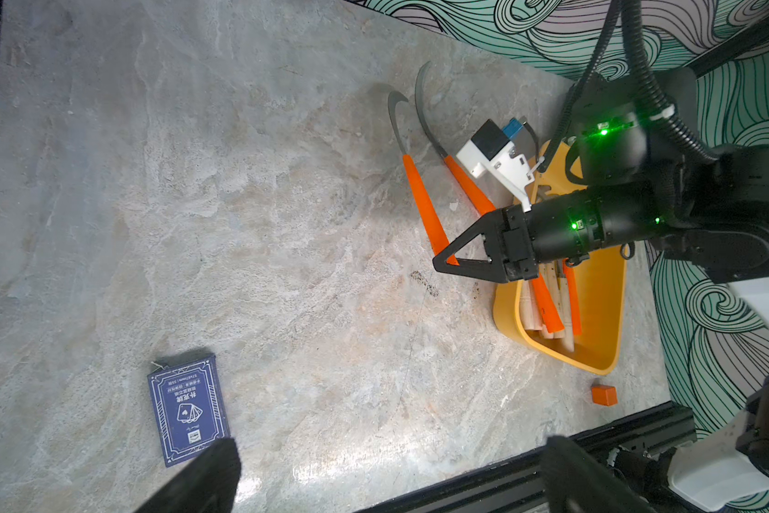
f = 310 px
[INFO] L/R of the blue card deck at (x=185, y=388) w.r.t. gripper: left
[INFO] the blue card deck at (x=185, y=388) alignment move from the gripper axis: left by 0.22 m, down by 0.16 m
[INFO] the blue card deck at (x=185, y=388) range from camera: 0.33 m
